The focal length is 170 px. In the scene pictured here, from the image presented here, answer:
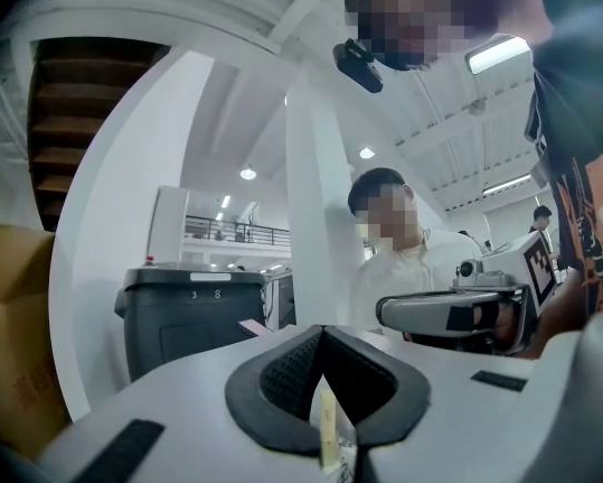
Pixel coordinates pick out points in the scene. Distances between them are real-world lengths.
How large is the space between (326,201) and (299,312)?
0.443 m

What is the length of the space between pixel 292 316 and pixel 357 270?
0.505 metres

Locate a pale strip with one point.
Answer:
(326, 421)

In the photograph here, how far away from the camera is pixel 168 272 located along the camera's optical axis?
0.434 m

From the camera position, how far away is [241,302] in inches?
24.62

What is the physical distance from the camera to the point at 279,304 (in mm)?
1024

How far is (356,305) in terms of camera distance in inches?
20.86

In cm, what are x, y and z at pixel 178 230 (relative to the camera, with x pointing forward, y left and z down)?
(133.9, 108.4, -9.6)

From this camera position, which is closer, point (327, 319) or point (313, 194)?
point (327, 319)

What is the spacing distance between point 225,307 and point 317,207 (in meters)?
0.495

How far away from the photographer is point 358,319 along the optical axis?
1.663 feet

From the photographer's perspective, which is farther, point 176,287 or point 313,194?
point 313,194

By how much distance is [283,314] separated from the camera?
966 millimetres

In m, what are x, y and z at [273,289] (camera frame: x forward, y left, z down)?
(1.119, 0.192, 0.324)

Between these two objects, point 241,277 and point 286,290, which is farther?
point 286,290

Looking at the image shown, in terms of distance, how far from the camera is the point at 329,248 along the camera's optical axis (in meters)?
0.544

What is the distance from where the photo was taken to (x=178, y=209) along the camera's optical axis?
1370 millimetres

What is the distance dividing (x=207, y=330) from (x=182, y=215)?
1.271 meters
